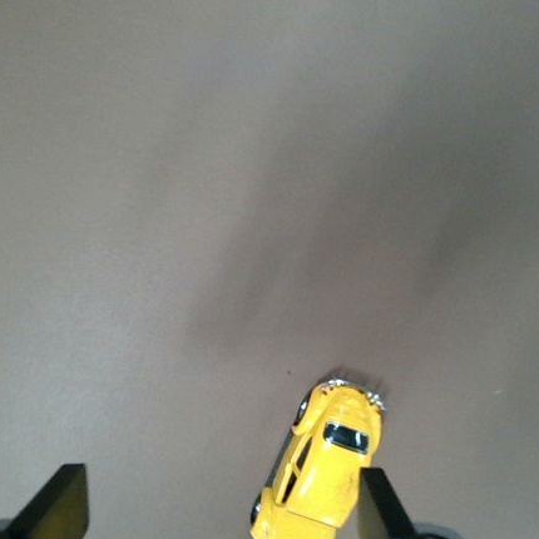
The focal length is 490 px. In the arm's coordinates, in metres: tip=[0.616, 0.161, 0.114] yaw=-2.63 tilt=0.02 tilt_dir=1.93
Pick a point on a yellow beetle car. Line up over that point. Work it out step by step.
Yellow beetle car: pixel (307, 500)
Where the gripper would land: (238, 379)
Offset right in the image ~ 0.037 m
Offset up in the image ~ -0.059 m
Image right, in the arm's axes = (cos(yaw), sin(yaw)) = (cos(-2.63), sin(-2.63)) = (-0.872, -0.490)
Image up, in the arm's axes = (-sin(yaw), cos(yaw)) = (0.490, -0.872)
Move = offset right * image right + offset up * image up = 0.037 * (-0.872, -0.490) + (-0.059) * (0.490, -0.872) = (-0.061, 0.033) m
Target = tip + move = (0.616, 0.161) + (-0.061, 0.033) = (0.555, 0.194) m
Length of the move = sqrt((-0.061)**2 + 0.033**2) = 0.069 m
Lined up already (within 0.02 m)? 0.069 >= 0.02, so no
